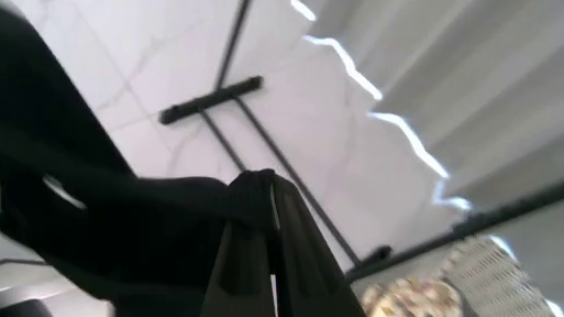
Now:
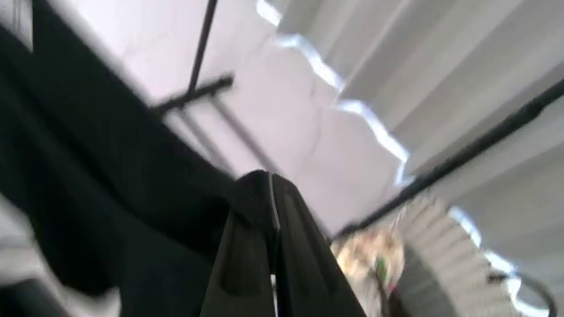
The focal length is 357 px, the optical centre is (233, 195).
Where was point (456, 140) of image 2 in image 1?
[508, 163]
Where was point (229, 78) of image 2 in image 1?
[259, 78]
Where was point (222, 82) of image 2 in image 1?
[252, 80]
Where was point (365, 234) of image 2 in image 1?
[414, 285]
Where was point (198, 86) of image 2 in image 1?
[226, 83]
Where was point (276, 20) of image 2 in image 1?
[312, 16]
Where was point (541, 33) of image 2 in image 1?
out of view
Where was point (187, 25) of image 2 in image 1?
[217, 19]
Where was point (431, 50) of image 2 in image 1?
[489, 61]
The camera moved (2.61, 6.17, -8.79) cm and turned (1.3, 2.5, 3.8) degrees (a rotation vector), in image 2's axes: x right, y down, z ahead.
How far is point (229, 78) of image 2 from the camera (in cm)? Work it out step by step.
Same point in image 1: (259, 78)
Lens distortion: small
Without the rotation = (259, 78) rotated by (-1.3, -2.5, -3.8) degrees = (236, 86)
Shift in y = 86 - 78 = 8 px, too small to triangulate
Depth by eye ≈ 136.9 cm
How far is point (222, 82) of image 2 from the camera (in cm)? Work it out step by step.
Same point in image 1: (252, 80)
Lens distortion: small
Without the rotation = (252, 80) rotated by (-1.3, -2.5, -3.8) degrees = (229, 88)
Shift in x = 229 - 222 = 7 px, too small to triangulate
Depth by eye ≈ 135.6 cm
